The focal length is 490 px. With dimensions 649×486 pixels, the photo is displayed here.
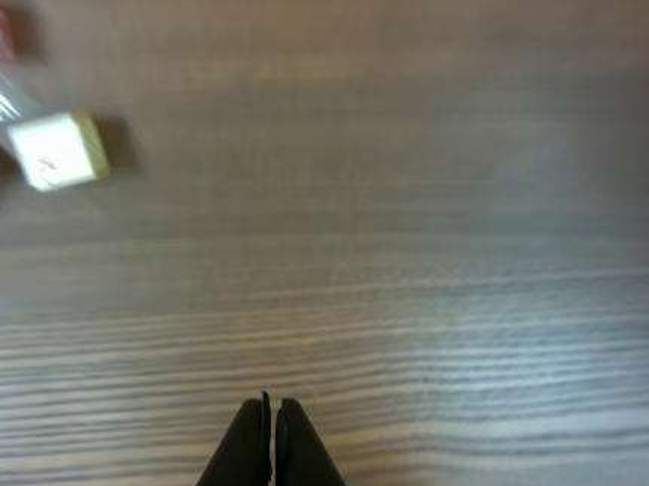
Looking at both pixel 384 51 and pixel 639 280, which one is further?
pixel 639 280

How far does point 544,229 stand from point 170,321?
0.752 feet

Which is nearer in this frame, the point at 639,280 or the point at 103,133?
the point at 103,133

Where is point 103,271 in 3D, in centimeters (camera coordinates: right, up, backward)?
(-12.6, -1.6, -26.7)

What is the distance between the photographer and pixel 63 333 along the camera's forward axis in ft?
0.900

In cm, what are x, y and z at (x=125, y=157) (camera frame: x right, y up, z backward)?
(-10.6, 4.6, -25.1)

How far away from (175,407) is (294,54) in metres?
0.222

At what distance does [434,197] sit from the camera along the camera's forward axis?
0.287 metres

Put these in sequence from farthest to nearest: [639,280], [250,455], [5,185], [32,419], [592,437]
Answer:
[592,437] > [639,280] > [32,419] > [5,185] > [250,455]

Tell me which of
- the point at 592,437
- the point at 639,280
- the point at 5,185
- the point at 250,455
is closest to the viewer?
the point at 250,455

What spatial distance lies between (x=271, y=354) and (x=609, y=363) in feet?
0.740

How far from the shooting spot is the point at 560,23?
10.63 inches

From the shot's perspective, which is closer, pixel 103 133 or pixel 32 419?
pixel 103 133

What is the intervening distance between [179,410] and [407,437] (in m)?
0.153

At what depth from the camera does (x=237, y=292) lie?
0.934ft

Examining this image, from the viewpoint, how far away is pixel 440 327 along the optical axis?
31.4 centimetres

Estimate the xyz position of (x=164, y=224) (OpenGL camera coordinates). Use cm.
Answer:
(-8.9, 1.0, -26.5)

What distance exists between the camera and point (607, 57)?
0.280 metres

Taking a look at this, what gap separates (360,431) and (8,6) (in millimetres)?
318

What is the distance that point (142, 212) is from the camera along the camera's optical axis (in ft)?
0.857

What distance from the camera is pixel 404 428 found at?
334 mm

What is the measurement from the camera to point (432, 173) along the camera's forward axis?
0.283 meters

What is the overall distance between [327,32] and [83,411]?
26.6 centimetres
